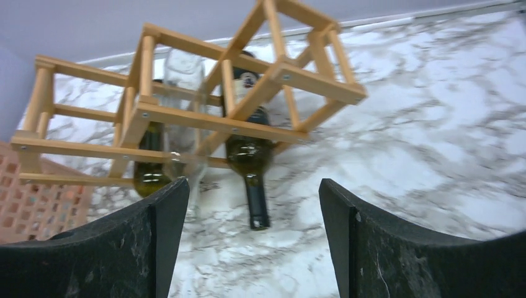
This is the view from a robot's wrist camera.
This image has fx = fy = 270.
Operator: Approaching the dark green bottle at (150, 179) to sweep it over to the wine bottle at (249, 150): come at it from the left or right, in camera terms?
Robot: Left
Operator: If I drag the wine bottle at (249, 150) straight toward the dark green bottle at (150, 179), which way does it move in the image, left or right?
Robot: Left
